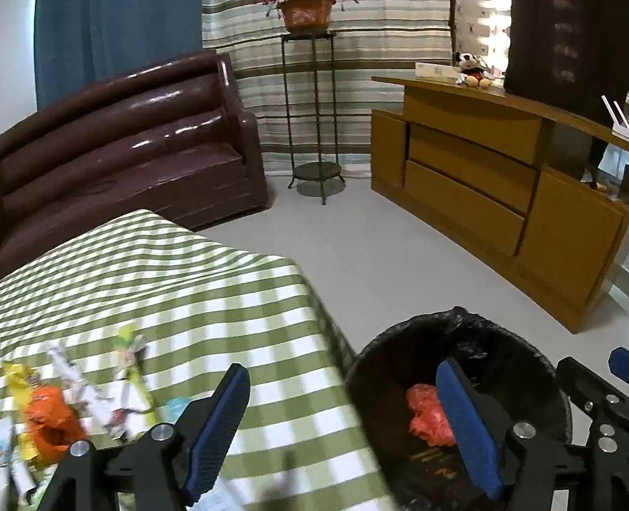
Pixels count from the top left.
Input: the depth at the checkered bench near (256, 302) in cm? Roughly is fine. Digits only.
Output: 24
Input: depth of the spot at (269, 390)
(in cm) Roughly is fine. Digits only.
Output: 17
Input: camera to the spot at (137, 108) distance pls
(in cm) Roughly is fine. Digits only.
Output: 156
Input: What distance separates the spot at (222, 474) from the camera in cm? Roughly is fine. Digits only.
Output: 13
Input: please estimate depth for the spot at (103, 303)
(in cm) Roughly is fine. Digits only.
Output: 26
Input: The spot at (208, 172) — depth in cm? Roughly is fine. Digits only.
Output: 146
